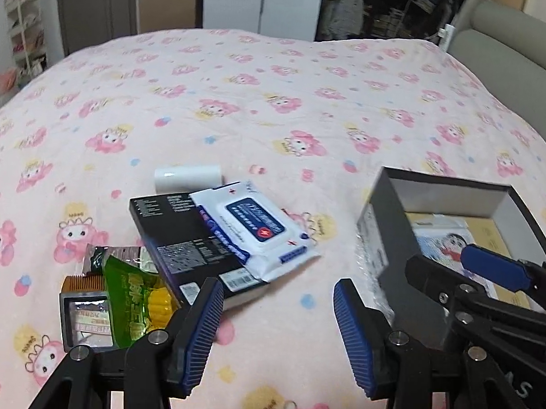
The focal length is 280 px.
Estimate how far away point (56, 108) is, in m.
0.518
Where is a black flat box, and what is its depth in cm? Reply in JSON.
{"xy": [187, 245], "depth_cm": 29.8}
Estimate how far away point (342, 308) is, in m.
0.103
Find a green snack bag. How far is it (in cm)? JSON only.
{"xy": [129, 304], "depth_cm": 25.6}
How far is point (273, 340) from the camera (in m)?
0.271
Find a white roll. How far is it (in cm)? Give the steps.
Location: (187, 178)
Edges: (153, 181), (222, 175)
Size in the image = √((222 − 153)² + (181 − 175)²) = 69 px
True size ≈ 9.9 cm
Distance from the camera = focal length × true size ÷ size in the image = 280 × 9.9 ÷ 69 = 40.2 cm
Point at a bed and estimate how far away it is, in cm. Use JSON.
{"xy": [277, 110], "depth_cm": 57.2}
